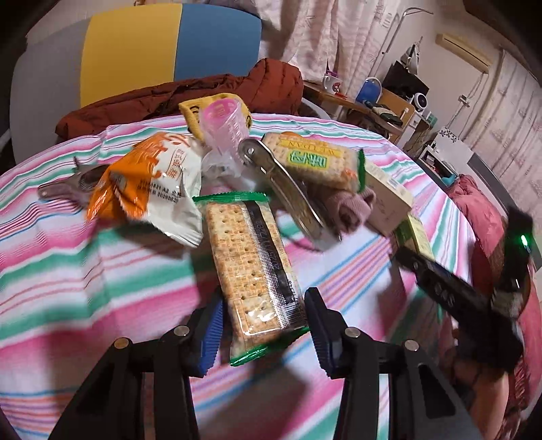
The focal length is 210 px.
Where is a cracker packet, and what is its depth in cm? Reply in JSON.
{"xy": [258, 281], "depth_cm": 10.9}
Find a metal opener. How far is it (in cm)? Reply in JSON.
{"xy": [254, 153], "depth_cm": 15.1}
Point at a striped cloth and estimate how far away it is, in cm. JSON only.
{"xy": [132, 297], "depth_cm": 10.5}
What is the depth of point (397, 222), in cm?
20.2
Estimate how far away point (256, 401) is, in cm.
8.7
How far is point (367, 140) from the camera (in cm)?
48.3
